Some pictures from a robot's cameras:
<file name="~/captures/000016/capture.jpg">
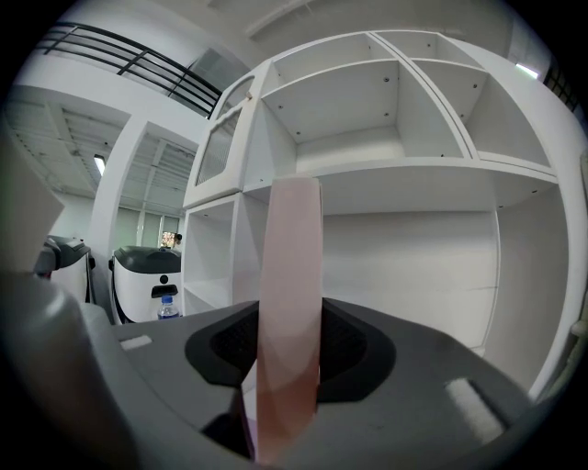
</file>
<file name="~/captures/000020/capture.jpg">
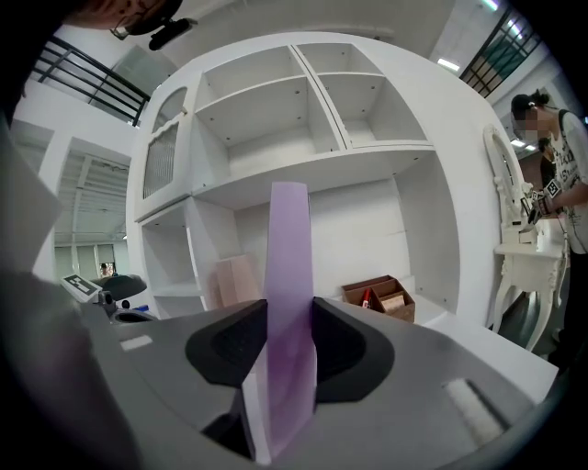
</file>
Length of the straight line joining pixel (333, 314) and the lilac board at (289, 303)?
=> 1.5 in
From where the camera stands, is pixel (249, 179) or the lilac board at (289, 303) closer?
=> the lilac board at (289, 303)
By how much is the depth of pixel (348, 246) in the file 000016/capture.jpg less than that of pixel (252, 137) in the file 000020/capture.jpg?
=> 4.5 in
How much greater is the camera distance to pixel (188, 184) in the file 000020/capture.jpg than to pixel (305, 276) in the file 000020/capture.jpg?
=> 7.8 in
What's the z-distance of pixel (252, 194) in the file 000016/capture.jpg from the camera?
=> 11.0 in
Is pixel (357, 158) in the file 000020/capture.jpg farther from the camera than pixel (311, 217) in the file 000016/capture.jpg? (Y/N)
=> Y
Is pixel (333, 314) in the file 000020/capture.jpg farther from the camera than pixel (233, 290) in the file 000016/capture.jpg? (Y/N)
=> N
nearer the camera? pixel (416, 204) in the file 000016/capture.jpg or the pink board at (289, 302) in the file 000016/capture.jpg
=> the pink board at (289, 302) in the file 000016/capture.jpg
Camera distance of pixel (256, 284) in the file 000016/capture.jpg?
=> 11.9 in
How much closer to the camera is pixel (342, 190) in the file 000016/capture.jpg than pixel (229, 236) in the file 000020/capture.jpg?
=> 8.7 in
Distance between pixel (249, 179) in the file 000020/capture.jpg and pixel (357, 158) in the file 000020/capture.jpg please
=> 10.7 in
